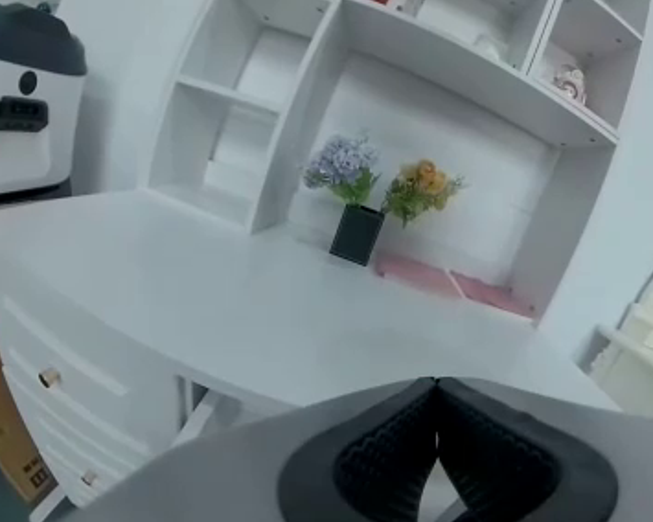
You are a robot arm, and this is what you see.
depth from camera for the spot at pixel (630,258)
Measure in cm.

62.2 centimeters

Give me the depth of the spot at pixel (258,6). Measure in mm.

550 millimeters

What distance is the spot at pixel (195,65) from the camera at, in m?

0.548 meters

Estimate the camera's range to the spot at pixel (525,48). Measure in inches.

15.1 inches

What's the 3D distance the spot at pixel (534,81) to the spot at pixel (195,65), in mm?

722 millimeters

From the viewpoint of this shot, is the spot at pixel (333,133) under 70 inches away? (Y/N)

Y

